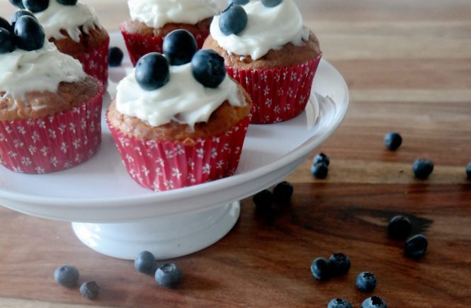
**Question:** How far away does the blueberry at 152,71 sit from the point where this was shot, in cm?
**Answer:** 40.9 centimeters

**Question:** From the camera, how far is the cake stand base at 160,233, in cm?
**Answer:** 46.8 centimeters

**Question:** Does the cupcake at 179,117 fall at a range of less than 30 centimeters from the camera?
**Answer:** No

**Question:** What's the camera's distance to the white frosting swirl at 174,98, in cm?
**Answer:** 41.7 centimeters

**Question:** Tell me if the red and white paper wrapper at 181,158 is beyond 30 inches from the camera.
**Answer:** No

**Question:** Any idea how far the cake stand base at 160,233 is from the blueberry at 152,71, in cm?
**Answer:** 10.1 centimeters

